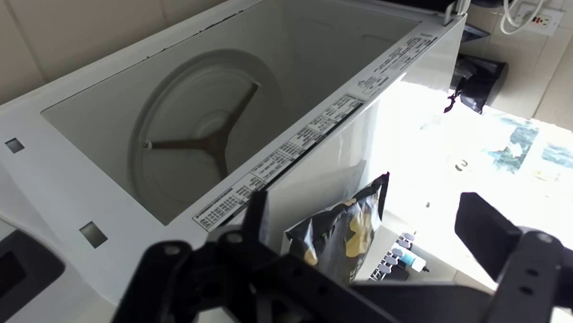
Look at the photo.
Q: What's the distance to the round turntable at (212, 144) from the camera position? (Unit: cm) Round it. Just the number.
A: 53
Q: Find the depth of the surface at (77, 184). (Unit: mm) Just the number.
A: 264
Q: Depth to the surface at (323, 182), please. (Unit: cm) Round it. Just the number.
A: 29
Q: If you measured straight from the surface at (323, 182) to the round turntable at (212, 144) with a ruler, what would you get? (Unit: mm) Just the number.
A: 286
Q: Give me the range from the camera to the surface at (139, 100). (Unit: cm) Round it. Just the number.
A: 41
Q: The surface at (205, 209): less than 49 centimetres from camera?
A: Yep.
